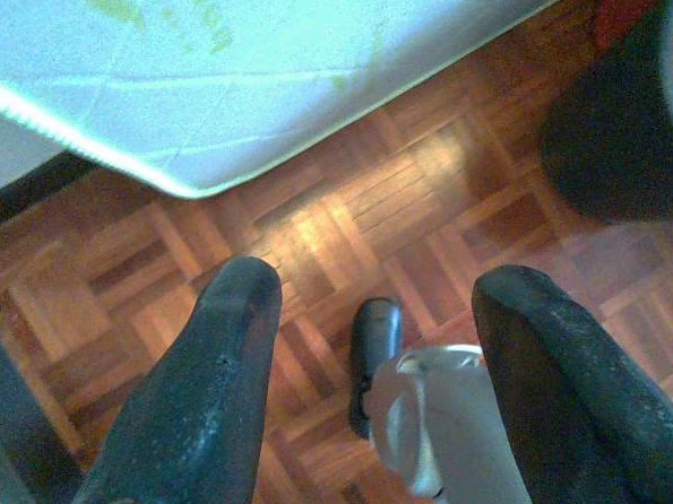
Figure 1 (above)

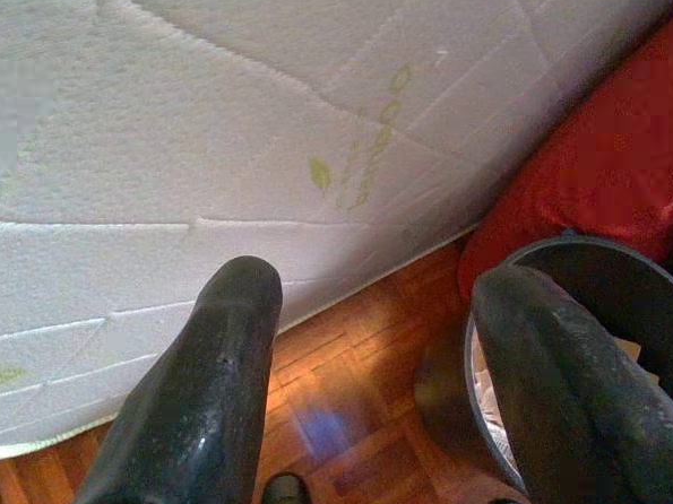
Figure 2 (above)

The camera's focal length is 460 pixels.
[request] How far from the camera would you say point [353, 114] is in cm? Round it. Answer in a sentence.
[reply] That's 25 centimetres.
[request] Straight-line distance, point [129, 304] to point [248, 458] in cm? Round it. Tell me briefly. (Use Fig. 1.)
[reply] About 64 centimetres, straight-line.
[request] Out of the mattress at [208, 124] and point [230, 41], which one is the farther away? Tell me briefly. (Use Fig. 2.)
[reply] The mattress at [208, 124], by depth.
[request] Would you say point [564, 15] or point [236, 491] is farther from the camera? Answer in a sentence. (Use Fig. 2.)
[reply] Point [564, 15], it's more distant.
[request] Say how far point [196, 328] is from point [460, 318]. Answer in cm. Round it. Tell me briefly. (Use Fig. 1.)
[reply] Best guess: 62 centimetres.
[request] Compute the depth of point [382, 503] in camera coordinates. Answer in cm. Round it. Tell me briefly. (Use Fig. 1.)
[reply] Roughly 64 centimetres from the viewpoint.
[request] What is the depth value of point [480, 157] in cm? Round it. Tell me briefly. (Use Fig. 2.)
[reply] About 41 centimetres.
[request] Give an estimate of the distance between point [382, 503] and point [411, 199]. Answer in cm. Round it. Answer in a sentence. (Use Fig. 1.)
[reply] They're about 43 centimetres apart.
